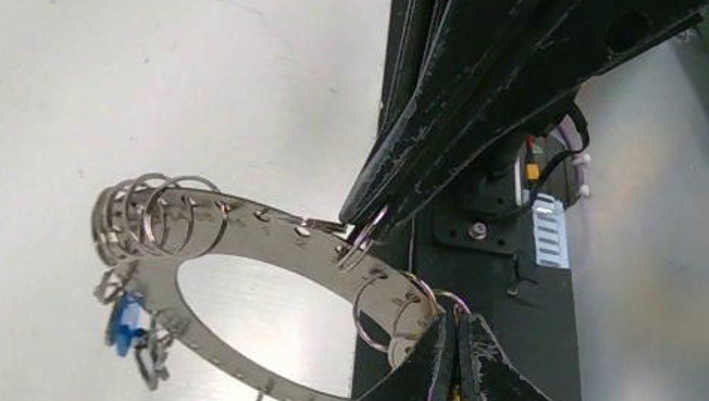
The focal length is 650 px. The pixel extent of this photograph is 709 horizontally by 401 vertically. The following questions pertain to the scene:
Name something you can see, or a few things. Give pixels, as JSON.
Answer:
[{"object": "small blue-headed silver key", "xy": [126, 321]}]

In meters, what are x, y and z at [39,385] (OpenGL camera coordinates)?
(-0.175, -0.105, -0.392)

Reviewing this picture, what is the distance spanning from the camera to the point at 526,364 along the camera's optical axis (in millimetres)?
448

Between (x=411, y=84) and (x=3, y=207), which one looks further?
(x=3, y=207)

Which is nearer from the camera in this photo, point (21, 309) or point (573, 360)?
point (21, 309)

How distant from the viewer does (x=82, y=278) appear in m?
0.432

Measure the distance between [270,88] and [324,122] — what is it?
0.169ft

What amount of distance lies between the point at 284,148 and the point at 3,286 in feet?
0.666

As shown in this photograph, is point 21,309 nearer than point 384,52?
Yes

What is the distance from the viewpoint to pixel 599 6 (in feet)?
0.411

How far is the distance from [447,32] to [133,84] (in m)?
0.428

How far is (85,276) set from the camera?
1.422 feet

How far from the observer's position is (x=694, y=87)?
2.184 feet

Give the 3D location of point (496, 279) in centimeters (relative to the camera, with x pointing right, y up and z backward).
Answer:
(10.8, -6.0, -48.3)

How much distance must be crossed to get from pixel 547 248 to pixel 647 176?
15.1cm

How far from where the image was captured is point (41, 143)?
481 mm

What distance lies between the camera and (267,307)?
1.445 ft

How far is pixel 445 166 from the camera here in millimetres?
151
